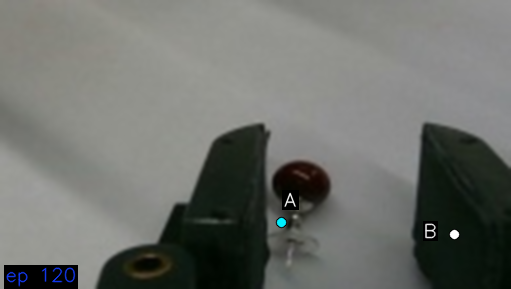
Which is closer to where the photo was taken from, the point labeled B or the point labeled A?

the point labeled B

